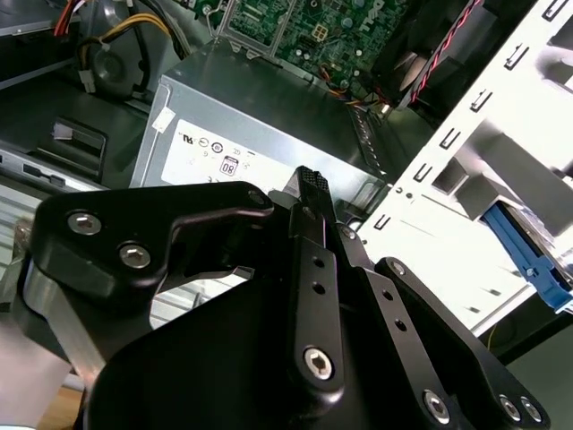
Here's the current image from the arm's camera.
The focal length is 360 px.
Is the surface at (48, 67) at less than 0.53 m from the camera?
yes
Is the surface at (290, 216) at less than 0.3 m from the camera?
yes
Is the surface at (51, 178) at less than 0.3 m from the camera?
yes
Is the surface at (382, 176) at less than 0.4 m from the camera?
yes
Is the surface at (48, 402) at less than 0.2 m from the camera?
no
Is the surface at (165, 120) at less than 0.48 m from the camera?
yes
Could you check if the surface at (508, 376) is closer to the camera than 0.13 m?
yes
